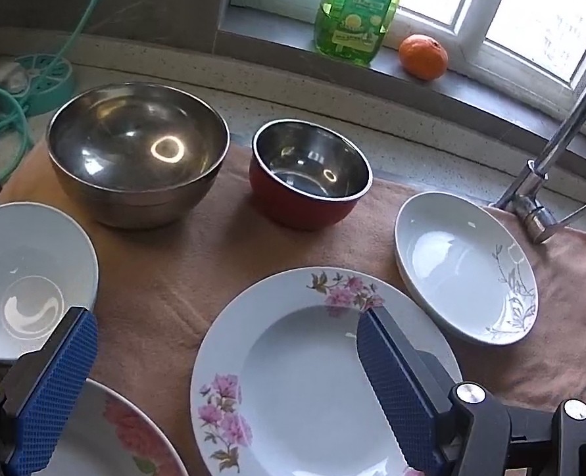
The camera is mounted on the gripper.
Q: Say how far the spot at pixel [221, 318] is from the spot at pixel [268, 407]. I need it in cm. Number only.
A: 6.9
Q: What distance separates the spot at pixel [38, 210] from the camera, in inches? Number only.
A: 9.0
